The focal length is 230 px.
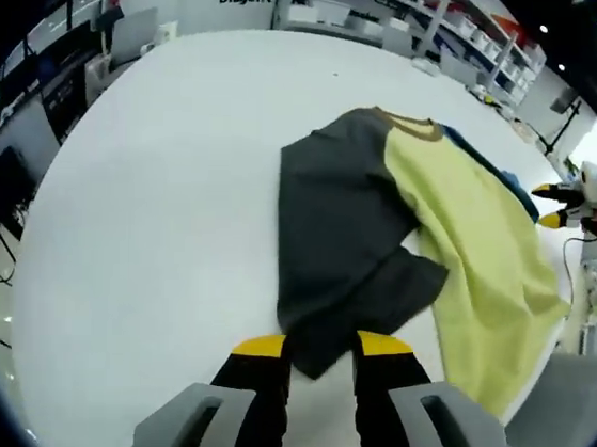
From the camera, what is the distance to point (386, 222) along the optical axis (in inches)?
6.98

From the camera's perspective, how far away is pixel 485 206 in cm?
22.3

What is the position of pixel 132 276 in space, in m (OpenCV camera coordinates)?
(-0.117, 0.035, 0.125)

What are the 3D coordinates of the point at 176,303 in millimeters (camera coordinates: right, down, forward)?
(-78, 49, 123)

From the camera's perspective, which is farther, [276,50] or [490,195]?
[276,50]

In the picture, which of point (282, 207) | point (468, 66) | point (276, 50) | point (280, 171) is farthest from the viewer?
point (468, 66)

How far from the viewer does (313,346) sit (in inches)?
4.71

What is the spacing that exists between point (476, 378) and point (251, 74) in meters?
0.494

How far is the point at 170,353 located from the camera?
10.4cm

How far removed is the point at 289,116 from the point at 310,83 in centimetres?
12.9

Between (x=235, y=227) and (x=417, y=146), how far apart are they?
24.3 cm

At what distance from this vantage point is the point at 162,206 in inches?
6.26

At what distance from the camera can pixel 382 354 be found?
7.8cm

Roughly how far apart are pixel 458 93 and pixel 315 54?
68.4 cm

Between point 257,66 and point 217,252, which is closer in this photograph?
point 217,252

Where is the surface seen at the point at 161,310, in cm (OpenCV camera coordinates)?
(-8.8, 5.4, 11.8)

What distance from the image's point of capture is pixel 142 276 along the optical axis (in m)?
0.127

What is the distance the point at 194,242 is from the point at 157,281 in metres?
0.039

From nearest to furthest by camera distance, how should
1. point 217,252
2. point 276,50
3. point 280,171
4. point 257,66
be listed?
point 217,252
point 280,171
point 257,66
point 276,50

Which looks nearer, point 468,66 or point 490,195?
point 490,195

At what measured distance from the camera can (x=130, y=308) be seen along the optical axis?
11.3 centimetres

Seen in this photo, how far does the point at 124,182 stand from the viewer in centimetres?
16.5

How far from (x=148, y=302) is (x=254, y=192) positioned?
0.379 feet
